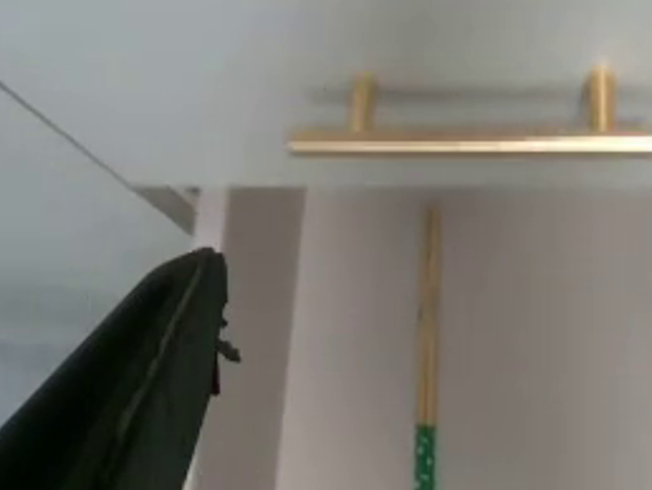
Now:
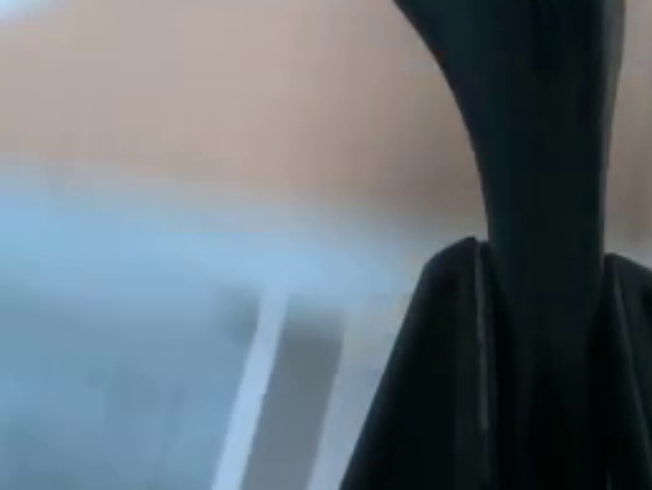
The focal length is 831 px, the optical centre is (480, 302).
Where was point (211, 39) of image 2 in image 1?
out of view
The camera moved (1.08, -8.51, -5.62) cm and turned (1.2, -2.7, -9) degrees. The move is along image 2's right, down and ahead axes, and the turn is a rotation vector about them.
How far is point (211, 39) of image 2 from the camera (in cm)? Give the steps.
Match in image 1: out of view, so can't triangulate
Estimated depth ≈ 29.0 cm
